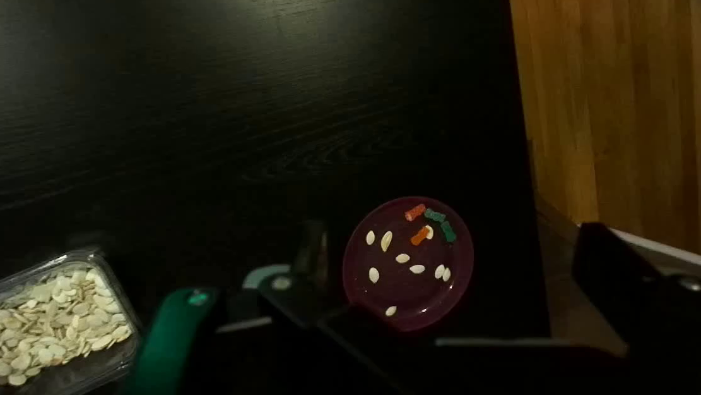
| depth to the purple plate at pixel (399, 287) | 25.1 inches |
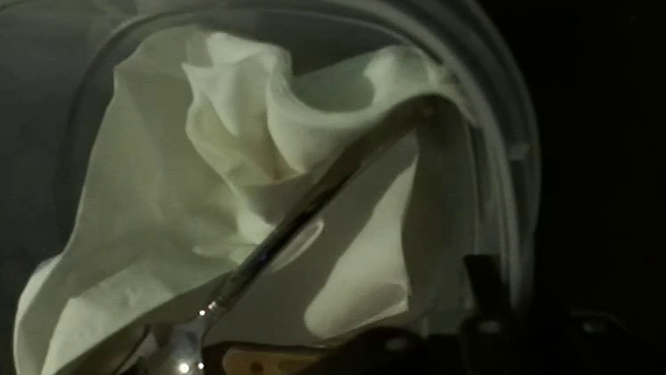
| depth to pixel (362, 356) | 4.5 inches |
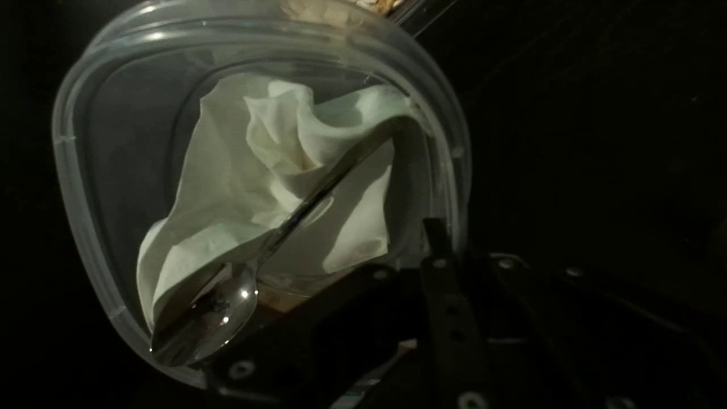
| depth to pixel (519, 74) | 11.6 inches |
